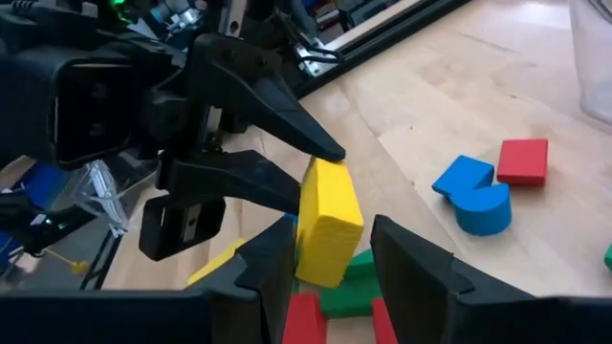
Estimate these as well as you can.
Operator: Could you work out how far sideways the hand has to go to line up with the yellow block at [330, 220]? Answer in a sentence.
Robot: It comes to 0.4cm left.
Operator: Could you work out how far sideways the hand has to go to line up with the green block at [345, 300]? Answer in a sentence.
Robot: It comes to 1.6cm right.
Operator: Could you work out how far sideways the hand has to go to line up with the cyan block at [466, 176]? Answer in a sentence.
Robot: It comes to 11.1cm right.
Operator: In the end effector frame, what up/down move lines me up with the green block at [345, 300]? Tell me briefly.
Robot: A correction of 11.0cm down.
Operator: From the hand camera, give the yellow block at [330, 220]'s vertical offset from the gripper centerline. Tell me briefly.
Robot: Roughly 0.9cm up.
